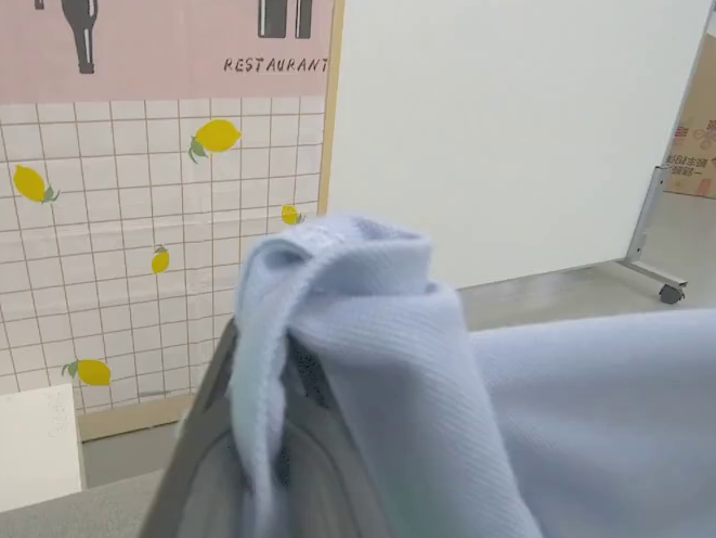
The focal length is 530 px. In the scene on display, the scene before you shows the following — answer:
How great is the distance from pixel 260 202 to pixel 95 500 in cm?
58.6

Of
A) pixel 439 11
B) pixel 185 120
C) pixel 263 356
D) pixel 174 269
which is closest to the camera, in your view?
pixel 263 356

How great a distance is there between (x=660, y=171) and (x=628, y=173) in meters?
0.117

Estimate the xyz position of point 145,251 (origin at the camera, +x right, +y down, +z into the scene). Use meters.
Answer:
(-0.347, -0.032, 0.821)

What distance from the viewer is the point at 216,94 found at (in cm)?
78.9

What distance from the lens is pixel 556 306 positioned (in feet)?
5.658

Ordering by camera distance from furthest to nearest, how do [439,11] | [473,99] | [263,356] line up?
[473,99]
[439,11]
[263,356]

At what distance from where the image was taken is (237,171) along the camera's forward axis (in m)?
0.856

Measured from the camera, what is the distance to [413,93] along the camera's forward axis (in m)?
1.193

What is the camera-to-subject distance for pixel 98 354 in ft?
2.781

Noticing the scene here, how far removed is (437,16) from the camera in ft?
3.770

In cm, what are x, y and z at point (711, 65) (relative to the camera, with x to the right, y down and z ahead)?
(145.4, -84.9, 252.4)

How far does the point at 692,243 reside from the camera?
237.1 cm

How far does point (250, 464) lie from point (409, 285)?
4.2 cm

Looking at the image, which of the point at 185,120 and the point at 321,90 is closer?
the point at 185,120

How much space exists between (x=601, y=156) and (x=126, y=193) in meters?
1.324

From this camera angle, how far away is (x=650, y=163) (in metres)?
1.738

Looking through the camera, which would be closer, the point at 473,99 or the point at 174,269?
the point at 174,269

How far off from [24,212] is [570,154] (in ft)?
4.418

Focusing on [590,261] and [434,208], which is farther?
[590,261]

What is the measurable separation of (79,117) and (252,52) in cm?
27.7

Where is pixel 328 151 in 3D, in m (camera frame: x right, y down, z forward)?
(-0.053, -0.205, 0.933)

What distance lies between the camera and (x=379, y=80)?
1138mm
